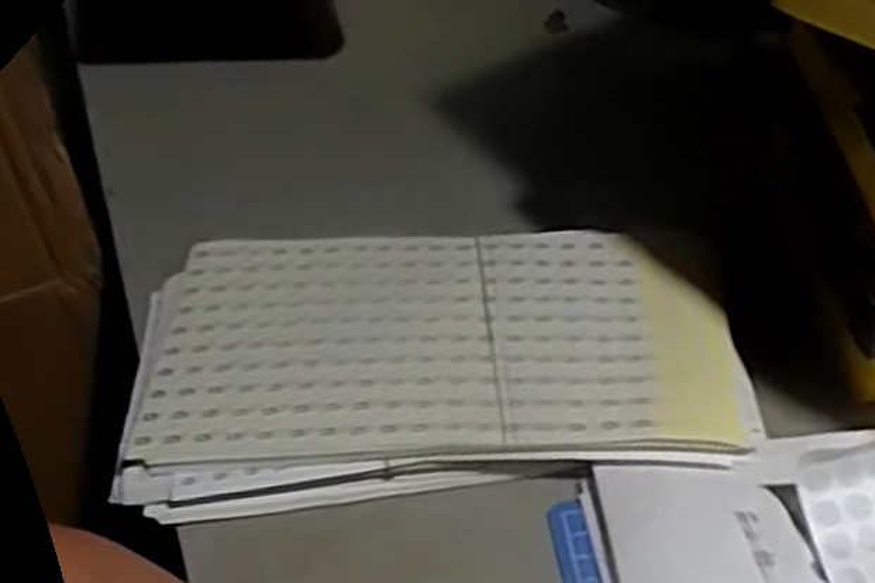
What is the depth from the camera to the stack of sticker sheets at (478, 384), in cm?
44.8
